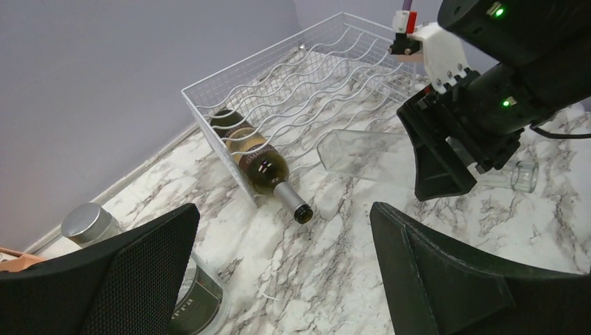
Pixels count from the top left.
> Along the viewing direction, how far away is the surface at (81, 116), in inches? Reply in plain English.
The surface at (81, 116) lies at roughly 21.4 inches from the camera.
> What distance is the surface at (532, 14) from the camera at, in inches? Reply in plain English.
The surface at (532, 14) lies at roughly 7.0 inches from the camera.
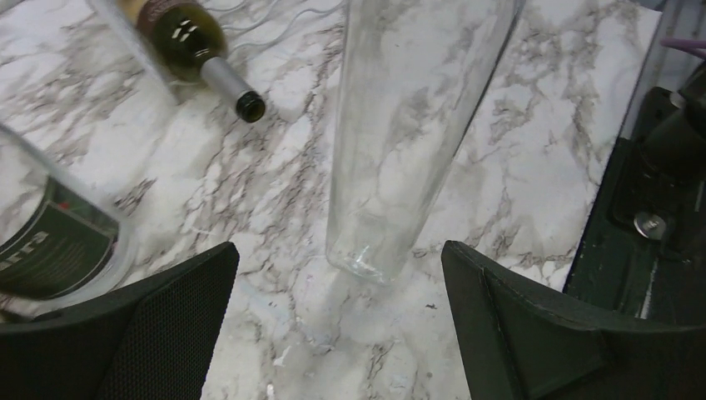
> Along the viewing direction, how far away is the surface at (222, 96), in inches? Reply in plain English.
The surface at (222, 96) lies at roughly 13.1 inches from the camera.
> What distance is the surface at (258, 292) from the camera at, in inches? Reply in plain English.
The surface at (258, 292) lies at roughly 12.0 inches from the camera.
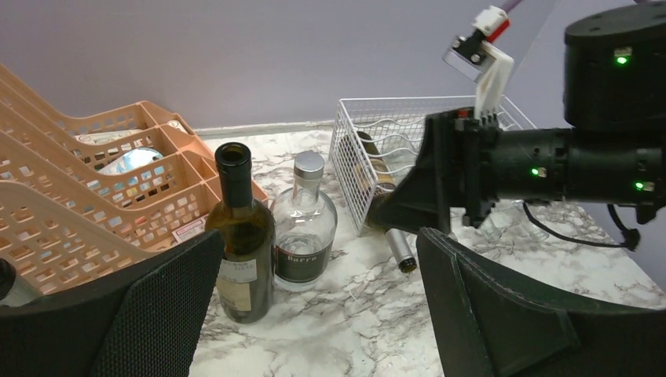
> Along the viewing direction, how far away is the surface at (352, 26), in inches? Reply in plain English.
The surface at (352, 26) lies at roughly 26.2 inches from the camera.
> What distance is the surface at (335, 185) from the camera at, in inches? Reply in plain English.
The surface at (335, 185) lies at roughly 26.6 inches from the camera.
